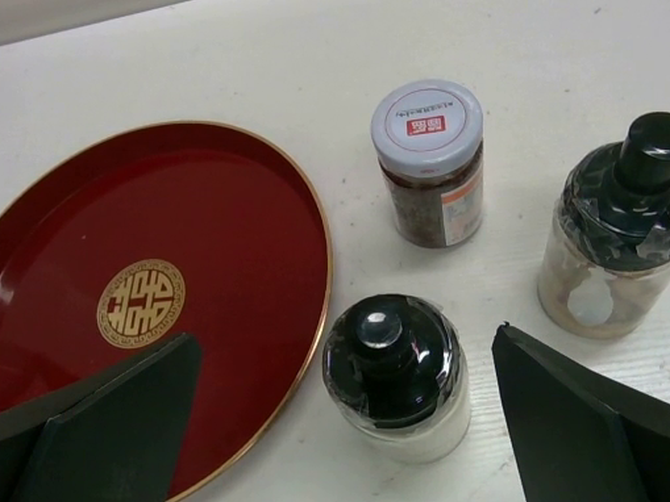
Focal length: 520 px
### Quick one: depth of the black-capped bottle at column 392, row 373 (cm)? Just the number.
19.1

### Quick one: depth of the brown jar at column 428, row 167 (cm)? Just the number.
27.4

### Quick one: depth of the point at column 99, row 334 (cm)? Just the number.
37.9

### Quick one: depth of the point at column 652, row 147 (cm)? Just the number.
19.1

